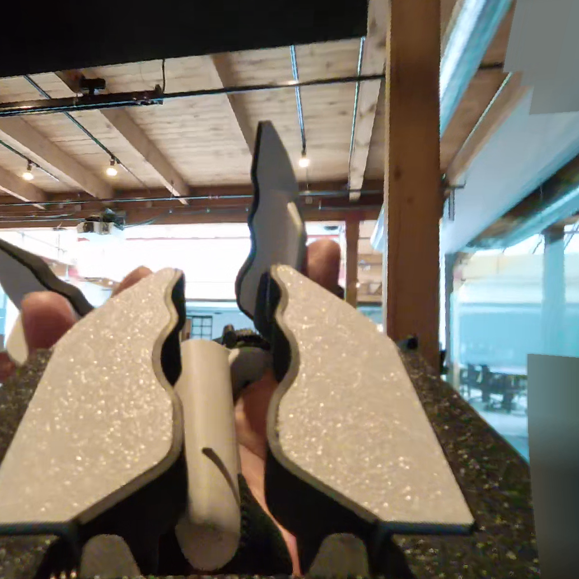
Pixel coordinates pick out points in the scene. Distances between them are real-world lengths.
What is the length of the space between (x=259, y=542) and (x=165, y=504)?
0.053m

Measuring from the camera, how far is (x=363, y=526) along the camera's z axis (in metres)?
0.064

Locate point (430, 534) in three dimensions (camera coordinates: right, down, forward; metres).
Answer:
(0.019, 0.034, 0.064)

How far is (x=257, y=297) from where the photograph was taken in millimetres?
204

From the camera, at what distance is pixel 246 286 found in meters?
0.204

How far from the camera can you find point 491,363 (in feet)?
16.599

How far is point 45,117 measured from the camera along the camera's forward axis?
467.8 cm

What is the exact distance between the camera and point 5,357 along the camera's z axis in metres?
0.256

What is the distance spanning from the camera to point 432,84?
182.8 centimetres

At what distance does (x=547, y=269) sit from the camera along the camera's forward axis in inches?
182.52

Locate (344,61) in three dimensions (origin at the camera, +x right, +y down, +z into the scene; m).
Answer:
(0.417, -1.925, 4.045)

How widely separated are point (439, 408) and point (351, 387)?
0.052ft

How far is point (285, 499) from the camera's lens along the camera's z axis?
0.072m

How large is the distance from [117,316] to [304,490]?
0.058 metres

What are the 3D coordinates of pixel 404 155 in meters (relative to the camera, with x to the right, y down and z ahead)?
(0.409, -0.498, 1.800)
